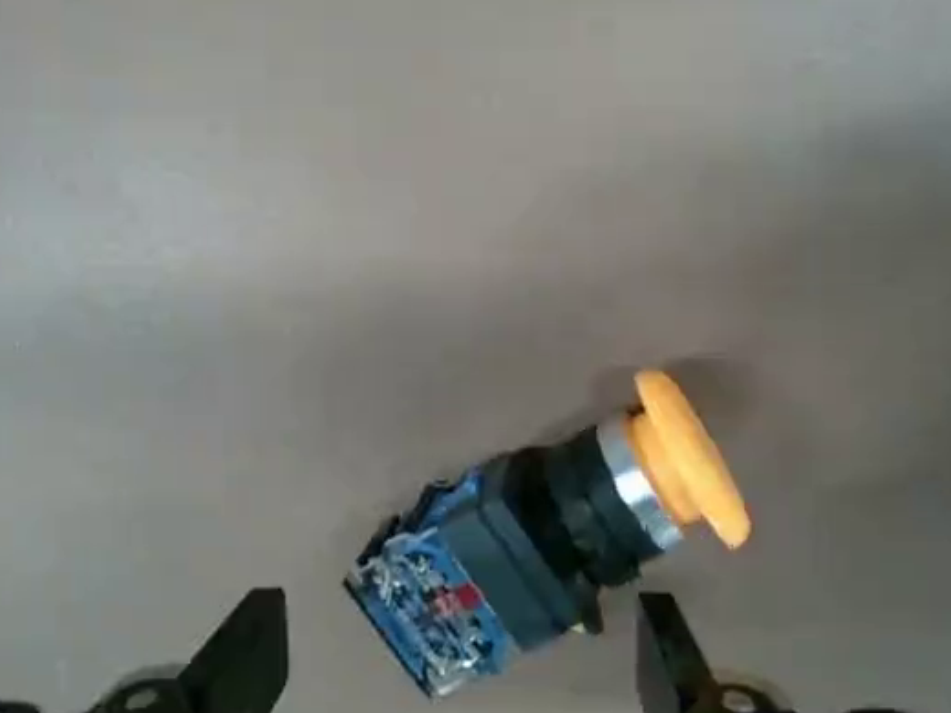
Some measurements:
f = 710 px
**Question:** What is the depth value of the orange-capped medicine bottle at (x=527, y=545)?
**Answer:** About 14 cm from the camera.

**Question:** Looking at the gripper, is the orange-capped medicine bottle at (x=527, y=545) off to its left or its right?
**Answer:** Right for the orange-capped medicine bottle at (x=527, y=545).

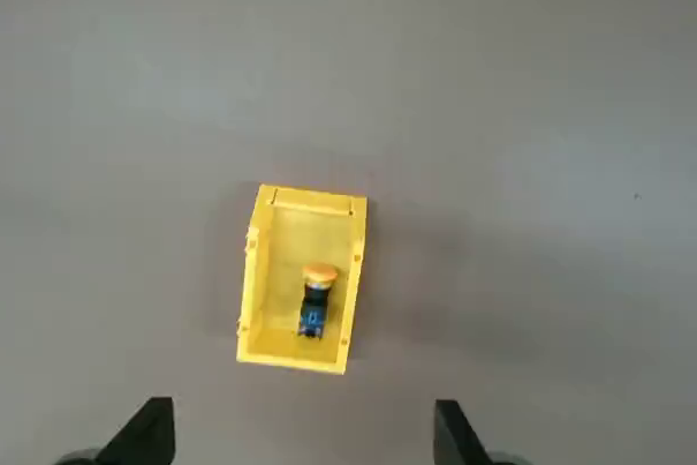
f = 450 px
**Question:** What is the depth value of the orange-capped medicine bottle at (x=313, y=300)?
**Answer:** About 50 cm from the camera.

